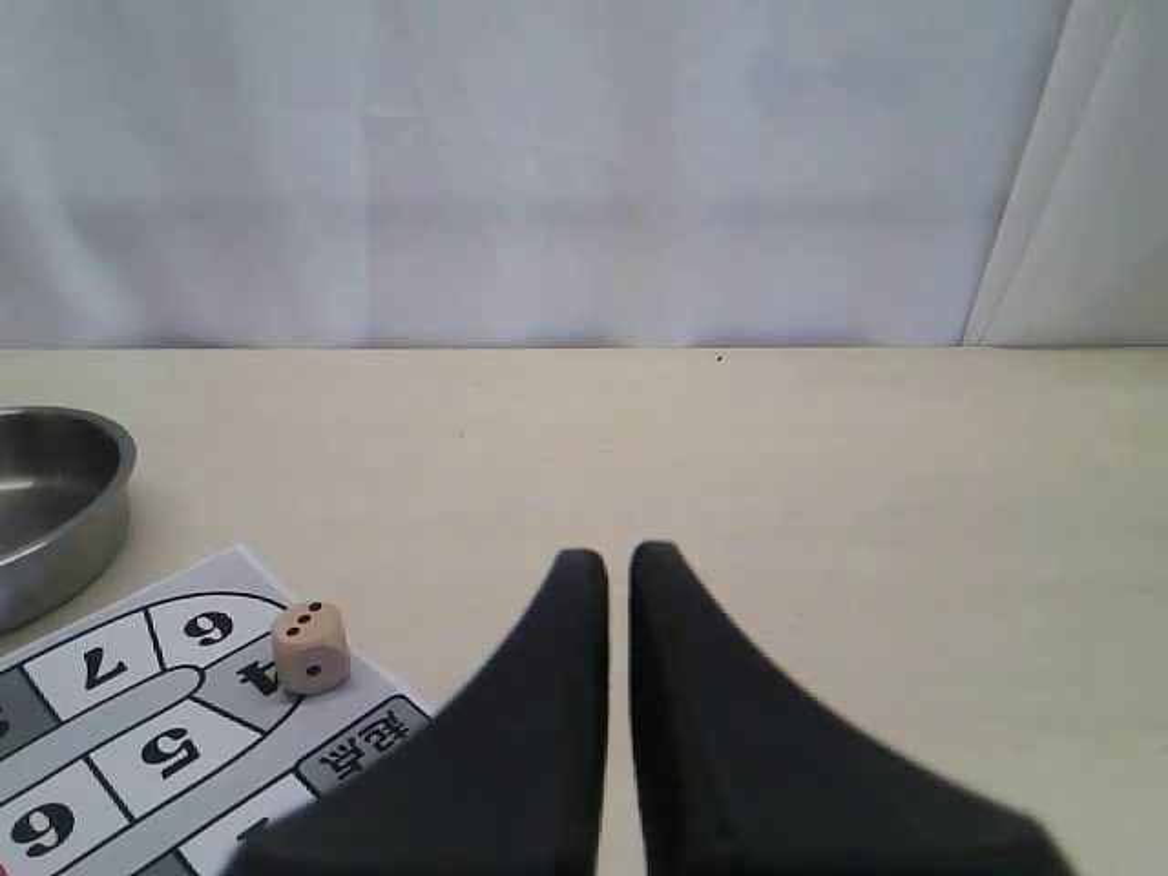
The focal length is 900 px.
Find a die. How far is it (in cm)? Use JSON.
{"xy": [312, 646], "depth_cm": 38.3}
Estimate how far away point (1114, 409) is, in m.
0.637
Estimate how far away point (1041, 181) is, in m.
0.663
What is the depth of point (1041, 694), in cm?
39.8
